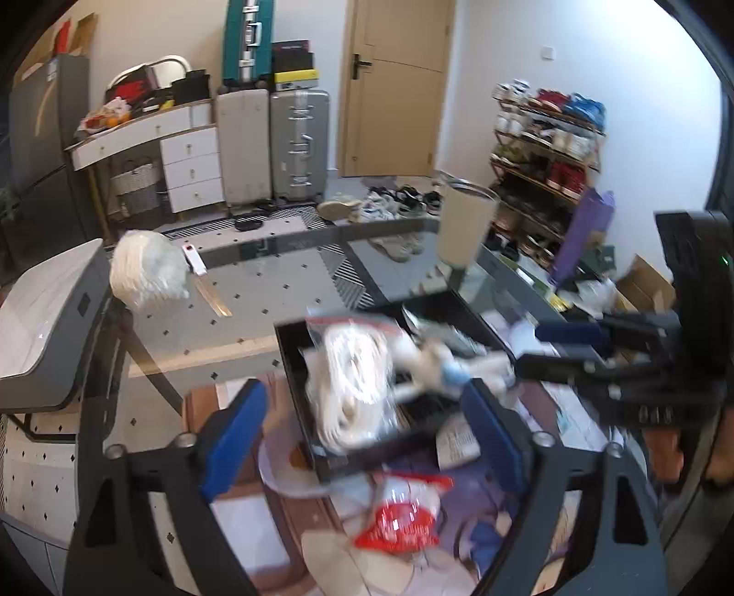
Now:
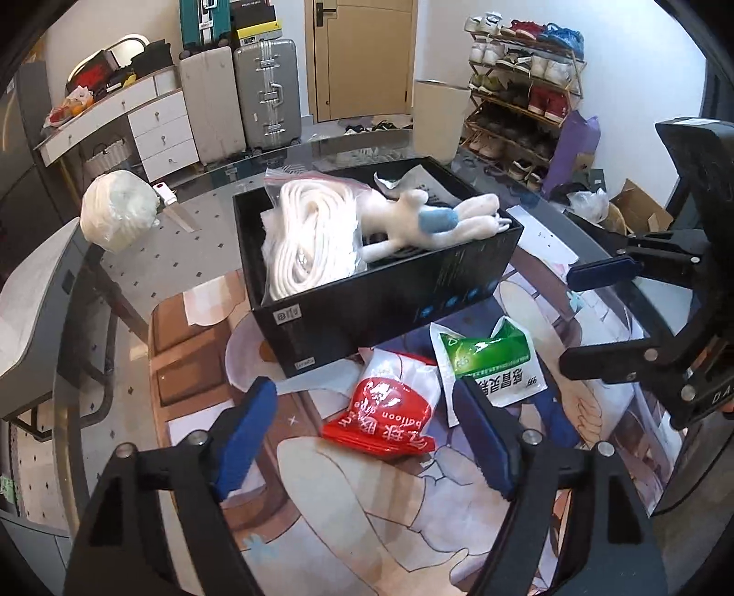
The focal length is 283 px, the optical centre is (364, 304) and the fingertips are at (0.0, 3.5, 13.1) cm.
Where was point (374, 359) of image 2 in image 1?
[388, 483]
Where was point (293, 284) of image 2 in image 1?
[338, 432]
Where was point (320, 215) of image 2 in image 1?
[360, 367]
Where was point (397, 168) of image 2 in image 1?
[423, 303]
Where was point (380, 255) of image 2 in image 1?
[405, 399]
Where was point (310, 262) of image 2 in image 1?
[351, 411]
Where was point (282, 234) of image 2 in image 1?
[327, 383]
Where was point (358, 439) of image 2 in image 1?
[379, 546]
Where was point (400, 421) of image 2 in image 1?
[413, 532]
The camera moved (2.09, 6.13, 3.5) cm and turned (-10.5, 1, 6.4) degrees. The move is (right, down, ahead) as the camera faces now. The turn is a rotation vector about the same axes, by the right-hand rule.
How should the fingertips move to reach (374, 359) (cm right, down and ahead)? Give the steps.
Match in image 1: (388, 483)
Lens distortion: too large to triangulate
Depth ≈ 16.1 cm
Right of the camera = (x − centre x) × depth / focal length = (374 − 364) × 16.1 / 283 = 0.6 cm
Down from the camera = (y − centre y) × depth / focal length = (359 − 304) × 16.1 / 283 = 3.1 cm
Offset = (right, down, depth) − fingertips = (0.6, 3.1, 16.1) − (0.0, 3.5, 13.1) = (0.6, -0.4, 3.0) cm
Is that point where the fingertips would close? no
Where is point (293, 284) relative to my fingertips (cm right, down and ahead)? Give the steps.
Match in image 1: (338, 432)
Lens distortion: too large to triangulate
Depth ≈ 14.0 cm
Right of the camera = (x − centre x) × depth / focal length = (293 − 364) × 14.0 / 283 = -3.5 cm
Down from the camera = (y − centre y) × depth / focal length = (284 − 304) × 14.0 / 283 = -1.0 cm
Offset = (right, down, depth) − fingertips = (-3.5, -1.0, 14.0) − (0.0, 3.5, 13.1) = (-3.5, -4.5, 0.9) cm
Is that point where the fingertips would close? no
